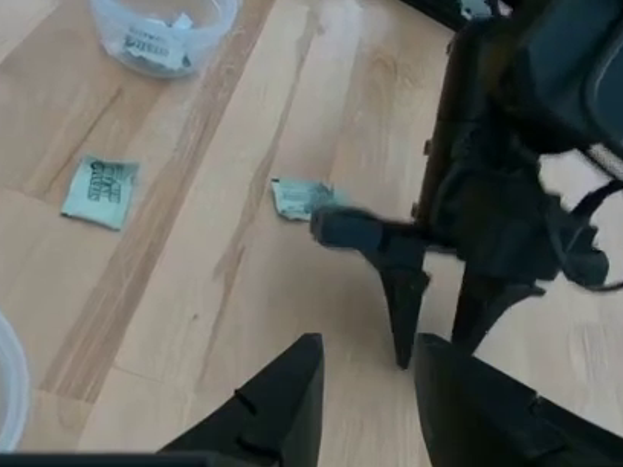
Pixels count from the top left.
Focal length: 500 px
the small pale green paper packet near (100, 191) along-axis offset from the jaw tips (cm): 20.0
TCP lateral offset to the small pale green paper packet near (100, 191) (cm): 14.3 to the left
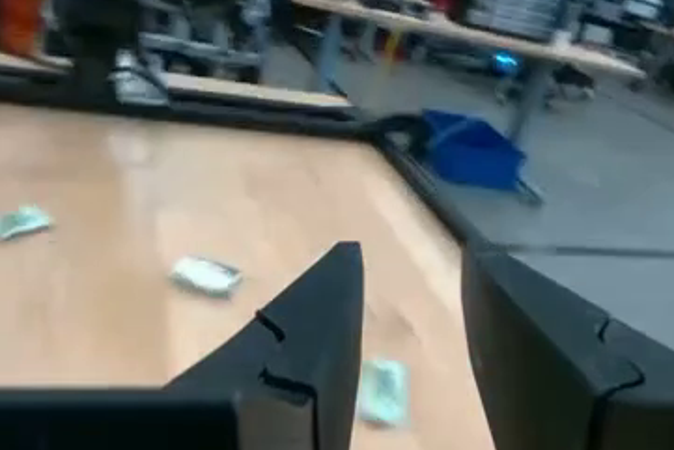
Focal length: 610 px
the small pale green paper packet near (381, 374) along-axis offset from the jaw tips (cm): 24.8
